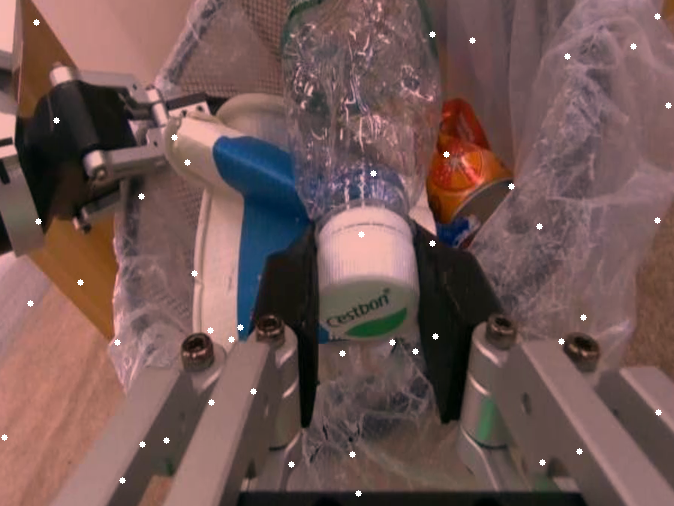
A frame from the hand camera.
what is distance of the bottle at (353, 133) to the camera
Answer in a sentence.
That's 12.4 cm.

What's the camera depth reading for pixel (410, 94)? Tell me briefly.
12.8 cm.

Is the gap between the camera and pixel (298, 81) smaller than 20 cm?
Yes.

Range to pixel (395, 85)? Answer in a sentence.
The depth is 12.7 cm.

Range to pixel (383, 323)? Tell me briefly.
Somewhere near 12.3 cm.

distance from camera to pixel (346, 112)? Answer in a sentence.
I'd estimate 12.5 cm.

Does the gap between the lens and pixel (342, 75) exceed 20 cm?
No.

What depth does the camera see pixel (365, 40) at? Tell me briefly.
Depth: 12.7 cm.

